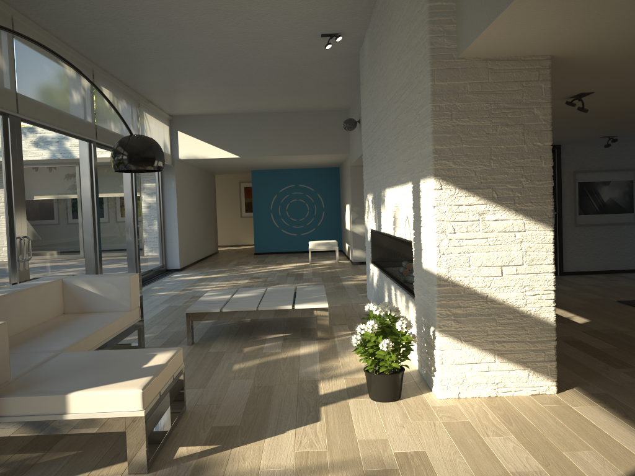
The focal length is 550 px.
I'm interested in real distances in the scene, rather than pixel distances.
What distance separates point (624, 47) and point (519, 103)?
0.62 metres

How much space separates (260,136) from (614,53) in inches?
322

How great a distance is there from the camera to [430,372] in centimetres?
337

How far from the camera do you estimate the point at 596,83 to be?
3.93 meters

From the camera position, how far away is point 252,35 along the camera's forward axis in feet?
19.7

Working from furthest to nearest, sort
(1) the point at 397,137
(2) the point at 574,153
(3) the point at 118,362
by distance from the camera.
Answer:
(2) the point at 574,153 → (1) the point at 397,137 → (3) the point at 118,362

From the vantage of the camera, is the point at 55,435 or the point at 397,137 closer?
the point at 55,435

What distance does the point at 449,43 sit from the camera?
311cm

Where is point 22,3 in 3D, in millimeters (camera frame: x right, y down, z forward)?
(-2626, -2023, 4888)

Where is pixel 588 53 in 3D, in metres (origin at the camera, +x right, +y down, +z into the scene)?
(1.54, -1.01, 3.12)

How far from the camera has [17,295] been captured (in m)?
3.66

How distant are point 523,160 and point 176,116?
873 cm

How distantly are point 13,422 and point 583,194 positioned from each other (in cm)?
798

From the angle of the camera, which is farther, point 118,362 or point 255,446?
point 118,362

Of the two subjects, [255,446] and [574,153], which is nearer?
[255,446]

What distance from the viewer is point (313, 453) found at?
8.31 feet

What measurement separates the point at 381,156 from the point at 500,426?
2941 millimetres

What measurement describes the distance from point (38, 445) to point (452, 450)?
79.6 inches

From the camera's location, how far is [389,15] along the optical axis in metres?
4.44

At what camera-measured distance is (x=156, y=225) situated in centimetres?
1040

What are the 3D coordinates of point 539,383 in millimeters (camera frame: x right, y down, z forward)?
(1288, 886, 3195)

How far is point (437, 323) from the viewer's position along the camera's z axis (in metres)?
3.17

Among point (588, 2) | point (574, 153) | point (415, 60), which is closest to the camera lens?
point (588, 2)
